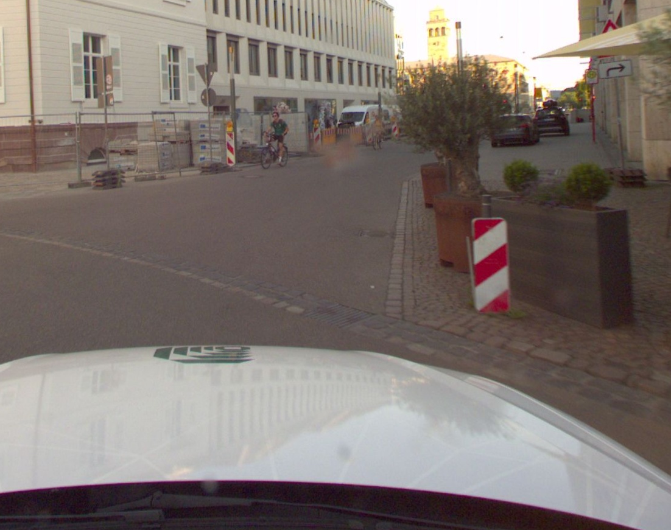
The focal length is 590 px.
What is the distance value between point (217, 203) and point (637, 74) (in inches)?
321

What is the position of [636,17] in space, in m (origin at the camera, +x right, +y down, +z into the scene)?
(2.09, -1.75, 4.54)

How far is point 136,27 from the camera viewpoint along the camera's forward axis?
23.1 meters

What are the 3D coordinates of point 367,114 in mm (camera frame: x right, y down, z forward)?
(2092, -10162, 41448)

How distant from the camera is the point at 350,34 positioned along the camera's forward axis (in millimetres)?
50293

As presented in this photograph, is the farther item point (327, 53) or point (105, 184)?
point (327, 53)

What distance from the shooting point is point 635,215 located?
9.72 metres

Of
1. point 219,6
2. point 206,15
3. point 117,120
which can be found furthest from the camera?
point 219,6

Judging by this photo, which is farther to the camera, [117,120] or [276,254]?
[117,120]

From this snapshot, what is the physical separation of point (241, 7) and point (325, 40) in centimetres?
1329

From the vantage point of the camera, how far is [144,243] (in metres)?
7.66

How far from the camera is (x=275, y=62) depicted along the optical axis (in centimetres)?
3770

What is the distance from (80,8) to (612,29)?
57.4 ft

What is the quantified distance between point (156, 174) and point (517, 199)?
12883 millimetres

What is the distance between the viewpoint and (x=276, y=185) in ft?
47.3

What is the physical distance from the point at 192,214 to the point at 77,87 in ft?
44.1

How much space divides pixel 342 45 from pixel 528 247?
46.2 m

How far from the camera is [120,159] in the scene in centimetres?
1921

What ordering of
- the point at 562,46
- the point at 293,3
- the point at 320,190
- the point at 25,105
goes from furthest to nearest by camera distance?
the point at 293,3, the point at 25,105, the point at 320,190, the point at 562,46

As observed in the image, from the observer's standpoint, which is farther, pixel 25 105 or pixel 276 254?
pixel 25 105

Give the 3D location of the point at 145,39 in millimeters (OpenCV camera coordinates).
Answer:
(-8225, -9508, 23657)

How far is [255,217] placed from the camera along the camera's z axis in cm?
998

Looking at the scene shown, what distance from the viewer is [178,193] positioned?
12.6m
